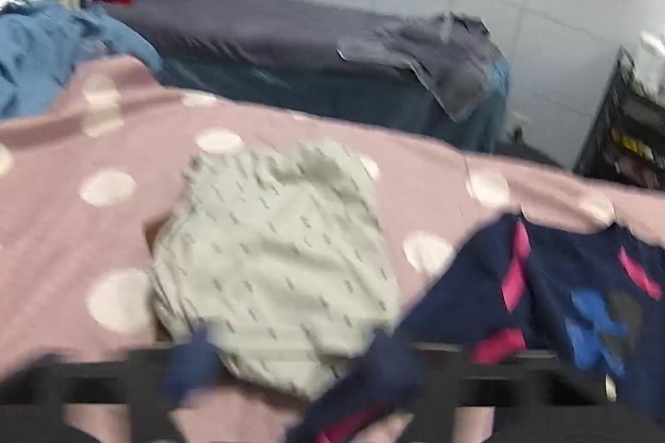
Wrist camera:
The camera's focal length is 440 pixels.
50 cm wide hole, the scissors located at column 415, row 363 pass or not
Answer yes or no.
can't see any scissors
Locate the folded cream garment and estimate the distance from the camera (cm).
column 280, row 256, 37.0 cm
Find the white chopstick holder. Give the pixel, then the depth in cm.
not in view
